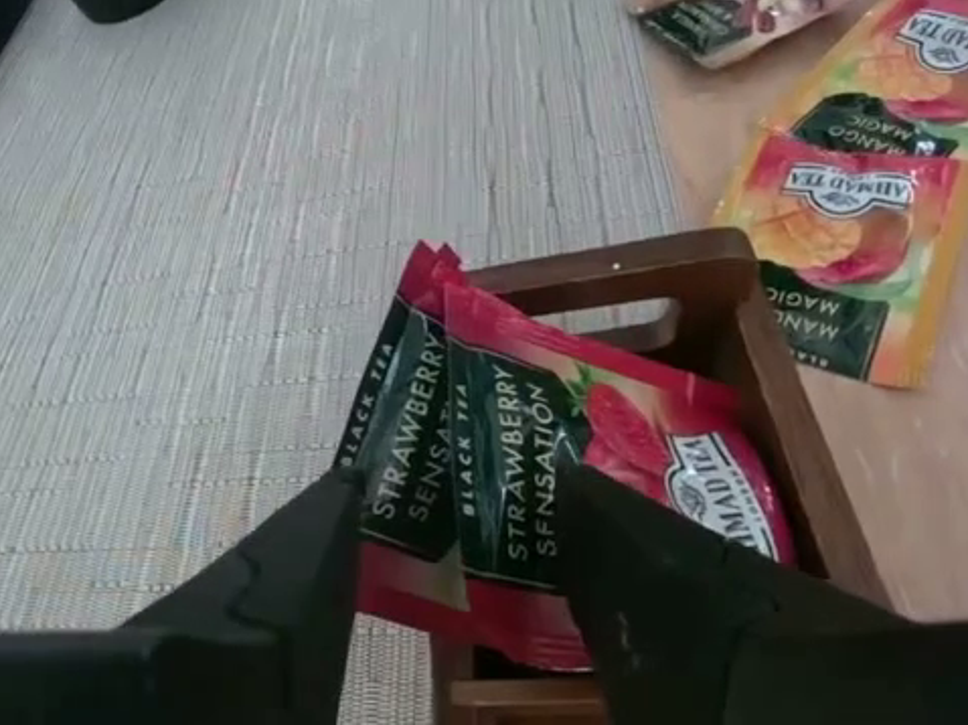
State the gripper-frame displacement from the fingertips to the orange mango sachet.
12.3 cm to the right, then 2.6 cm up, then 9.8 cm forward.

